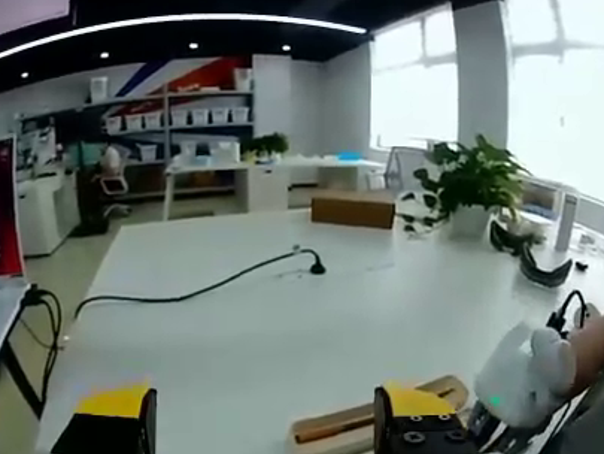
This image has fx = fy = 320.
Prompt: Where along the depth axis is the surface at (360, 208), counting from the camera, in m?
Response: 1.027

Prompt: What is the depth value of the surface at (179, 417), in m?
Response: 0.314

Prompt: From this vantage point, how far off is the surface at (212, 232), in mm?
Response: 986

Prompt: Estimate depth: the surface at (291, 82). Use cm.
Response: 570.0

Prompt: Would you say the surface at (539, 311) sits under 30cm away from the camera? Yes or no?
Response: No

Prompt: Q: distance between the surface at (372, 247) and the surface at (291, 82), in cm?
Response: 563.4

